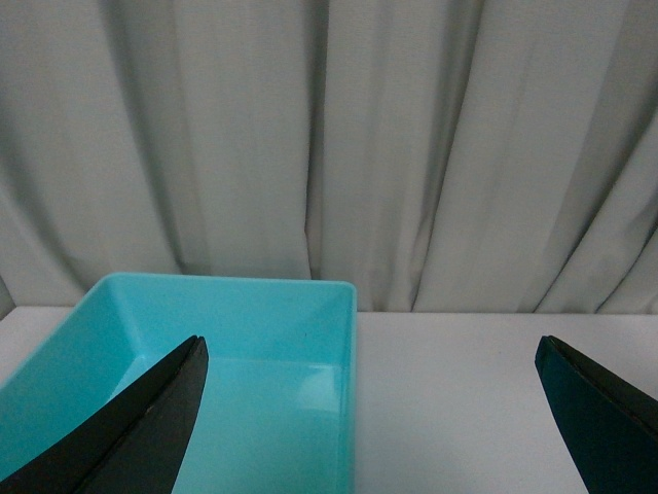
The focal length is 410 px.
The turquoise plastic bin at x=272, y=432 — how much sideways and how much up or down to line up?
Roughly 58 millimetres to the left and 253 millimetres down.

300 millimetres forward along the gripper axis — would that still leave it short of the turquoise plastic bin? Yes or no?
No.

